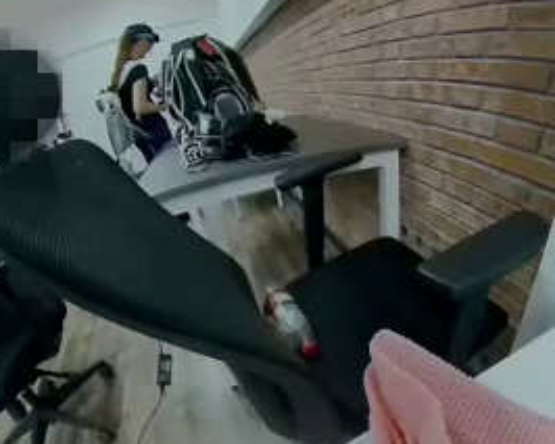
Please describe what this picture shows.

The picture shows a room with a brick wall, in which a plastic bottle lies on a black office chair, with pink textured fabric in the foreground and a person in a cap standing near a desk that holds a large backpack.

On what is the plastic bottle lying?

The seat of the office chair.

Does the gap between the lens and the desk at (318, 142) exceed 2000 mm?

nope

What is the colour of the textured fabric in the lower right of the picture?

The textured fabric is pink.

